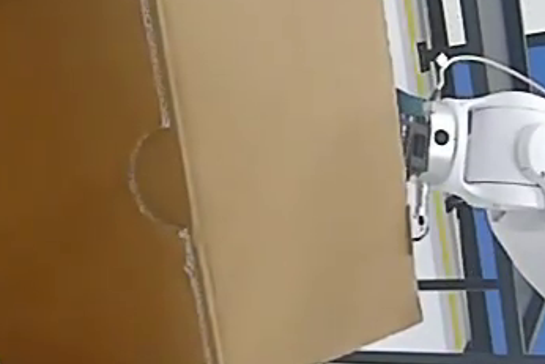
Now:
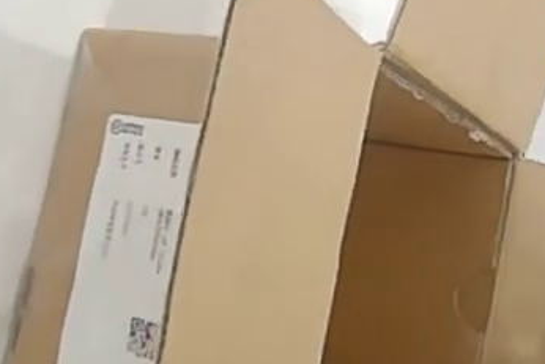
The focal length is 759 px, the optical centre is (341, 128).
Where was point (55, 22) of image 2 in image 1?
out of view
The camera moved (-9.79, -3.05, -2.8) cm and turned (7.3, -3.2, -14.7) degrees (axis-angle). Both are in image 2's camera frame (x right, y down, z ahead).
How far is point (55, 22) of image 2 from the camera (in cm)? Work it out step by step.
Same point in image 1: out of view, so can't triangulate
Estimated depth: about 35.8 cm
